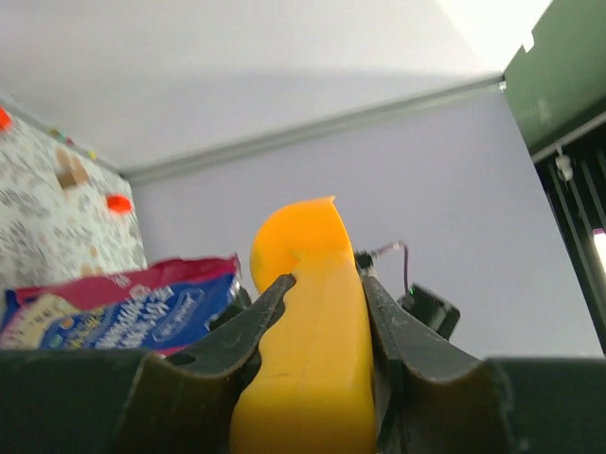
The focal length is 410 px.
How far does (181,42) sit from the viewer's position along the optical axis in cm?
59.3

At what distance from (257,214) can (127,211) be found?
276mm

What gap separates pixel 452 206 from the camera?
3.117ft

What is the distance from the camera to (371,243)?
0.94 metres

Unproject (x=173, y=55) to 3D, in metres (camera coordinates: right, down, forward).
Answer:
(-0.190, -0.255, 0.618)

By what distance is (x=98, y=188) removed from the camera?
806 millimetres

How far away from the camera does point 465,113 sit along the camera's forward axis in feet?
3.23

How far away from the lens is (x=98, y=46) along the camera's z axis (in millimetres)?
563

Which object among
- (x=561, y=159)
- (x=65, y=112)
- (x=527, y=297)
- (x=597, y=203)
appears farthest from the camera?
(x=561, y=159)

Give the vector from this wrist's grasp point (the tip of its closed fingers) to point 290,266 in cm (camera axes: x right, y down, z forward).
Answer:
(-1.4, -0.4, 2.1)

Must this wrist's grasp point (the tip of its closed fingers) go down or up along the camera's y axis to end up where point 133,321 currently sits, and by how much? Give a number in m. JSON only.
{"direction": "down", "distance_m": 0.069}

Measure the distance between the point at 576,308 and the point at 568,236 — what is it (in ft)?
6.48

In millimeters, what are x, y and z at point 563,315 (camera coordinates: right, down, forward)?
(607, 206, 896)

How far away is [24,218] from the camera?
572 millimetres

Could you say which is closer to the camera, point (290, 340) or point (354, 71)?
point (290, 340)

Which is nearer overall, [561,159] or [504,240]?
[504,240]

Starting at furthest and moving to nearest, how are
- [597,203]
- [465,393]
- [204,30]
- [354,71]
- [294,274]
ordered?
[597,203] → [354,71] → [204,30] → [294,274] → [465,393]

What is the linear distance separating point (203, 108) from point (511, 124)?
2.404ft

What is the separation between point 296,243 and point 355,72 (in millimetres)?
705

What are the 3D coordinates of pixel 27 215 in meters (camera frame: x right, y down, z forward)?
(-0.375, -0.016, 0.582)

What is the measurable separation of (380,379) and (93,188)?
826 millimetres

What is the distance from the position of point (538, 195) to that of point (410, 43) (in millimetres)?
498

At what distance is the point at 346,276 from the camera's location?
13.4cm

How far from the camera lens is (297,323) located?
96 millimetres

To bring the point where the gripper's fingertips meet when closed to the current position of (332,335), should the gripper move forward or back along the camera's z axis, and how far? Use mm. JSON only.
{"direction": "back", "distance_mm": 59}

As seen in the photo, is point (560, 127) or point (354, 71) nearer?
point (354, 71)

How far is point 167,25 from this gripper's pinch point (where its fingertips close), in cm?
53.1
